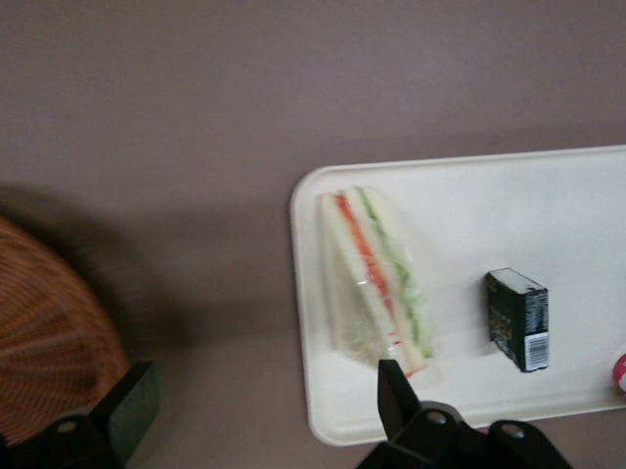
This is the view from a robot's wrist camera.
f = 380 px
Q1. How far does the surface at (287, 296) lie from the point of view of this shot? Answer in centimeters.
A1. Looks like 33.5 cm.

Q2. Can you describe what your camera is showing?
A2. My black gripper is over a greyish surface with a white tray holding a sandwich and a small dark box, and a woven basket is partly visible at the left.

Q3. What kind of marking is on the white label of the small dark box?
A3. A barcode

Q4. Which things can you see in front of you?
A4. I can see a wrapped sandwich, a small dark box, part of a red and white object, a white tray, part of a brown wicker basket and my black gripper fingers.

Q5. What's the spatial distance between the sandwich located at (377, 280) and the basket located at (49, 342)? Answer in centimeters.
A5. The distance is about 27.8 cm.

